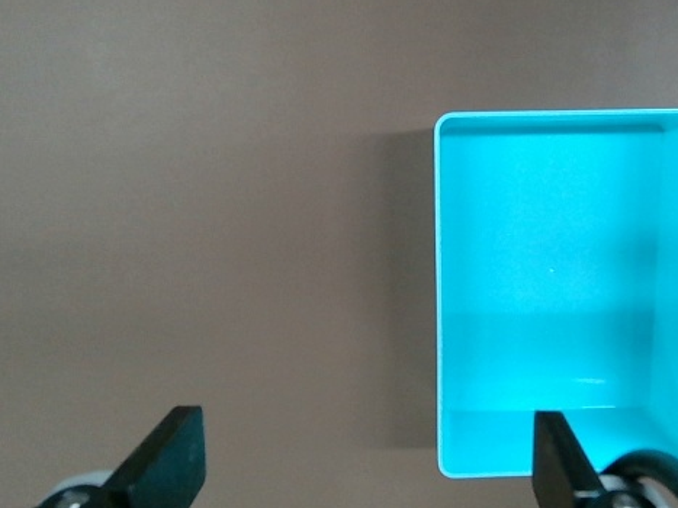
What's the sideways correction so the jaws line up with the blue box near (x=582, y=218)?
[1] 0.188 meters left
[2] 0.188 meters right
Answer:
[2] 0.188 meters right
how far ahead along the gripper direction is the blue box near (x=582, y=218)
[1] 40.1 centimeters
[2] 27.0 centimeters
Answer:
[1] 40.1 centimeters
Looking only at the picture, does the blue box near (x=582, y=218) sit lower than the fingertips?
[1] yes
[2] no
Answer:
[2] no
